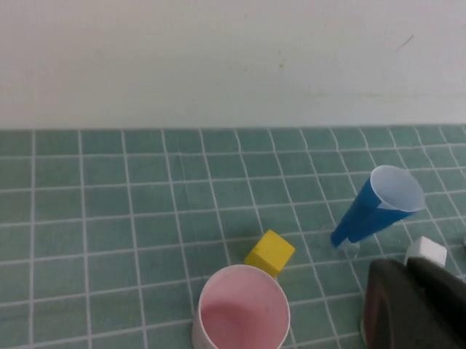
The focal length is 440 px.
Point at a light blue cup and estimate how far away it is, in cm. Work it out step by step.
Position in the image: (390, 195)
Opposite edges: (362, 187), (383, 228)
Size in pixels = sqrt((383 - 362)^2 + (228 - 187)^2) = 46 px
Real size: about 4.9 cm
Depth = focal length * real size / size in pixels = 440 * 4.9 / 46 = 46.9 cm
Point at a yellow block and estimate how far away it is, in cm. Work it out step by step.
Position in the image: (269, 256)
Opposite edges: (256, 245), (283, 266)
Size in pixels = sqrt((283 - 256)^2 + (266 - 245)^2) = 34 px
Real size: about 3.5 cm
Depth = focal length * real size / size in pixels = 440 * 3.5 / 34 = 45.3 cm
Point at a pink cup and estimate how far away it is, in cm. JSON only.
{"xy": [243, 309], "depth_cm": 43.0}
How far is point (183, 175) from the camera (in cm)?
54.1
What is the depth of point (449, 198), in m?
0.645
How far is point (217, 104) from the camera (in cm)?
56.3
